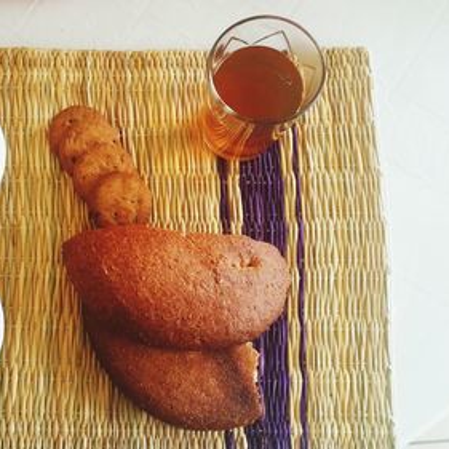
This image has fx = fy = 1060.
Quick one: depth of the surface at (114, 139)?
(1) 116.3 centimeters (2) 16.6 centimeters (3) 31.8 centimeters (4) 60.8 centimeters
4
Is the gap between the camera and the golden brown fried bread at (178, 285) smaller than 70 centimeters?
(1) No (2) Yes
2
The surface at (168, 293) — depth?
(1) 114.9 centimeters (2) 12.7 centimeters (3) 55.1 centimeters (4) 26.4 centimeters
3
